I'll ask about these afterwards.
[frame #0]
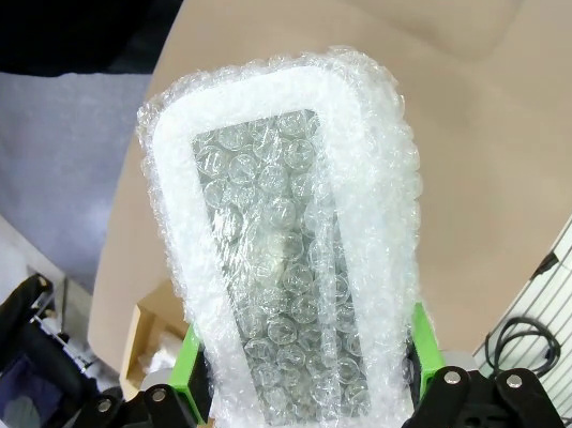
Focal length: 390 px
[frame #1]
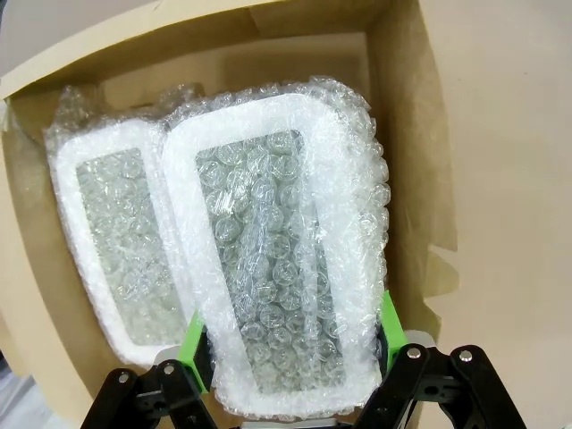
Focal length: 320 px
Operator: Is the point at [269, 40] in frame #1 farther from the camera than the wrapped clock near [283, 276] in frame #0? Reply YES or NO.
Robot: YES
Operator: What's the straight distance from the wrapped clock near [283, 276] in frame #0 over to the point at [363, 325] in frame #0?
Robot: 3.0 cm
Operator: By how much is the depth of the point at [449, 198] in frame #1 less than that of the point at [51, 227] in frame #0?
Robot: 183.2 cm
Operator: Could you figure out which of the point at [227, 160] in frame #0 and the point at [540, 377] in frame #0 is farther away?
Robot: the point at [540, 377] in frame #0
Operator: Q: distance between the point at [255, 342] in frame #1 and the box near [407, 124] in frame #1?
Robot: 11.3 cm
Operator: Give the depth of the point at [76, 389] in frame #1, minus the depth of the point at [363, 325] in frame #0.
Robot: 2.8 cm
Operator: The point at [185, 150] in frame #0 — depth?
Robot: 11.7 cm
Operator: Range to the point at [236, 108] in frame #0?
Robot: 11.4 cm
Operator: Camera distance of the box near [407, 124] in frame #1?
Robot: 13.1 cm
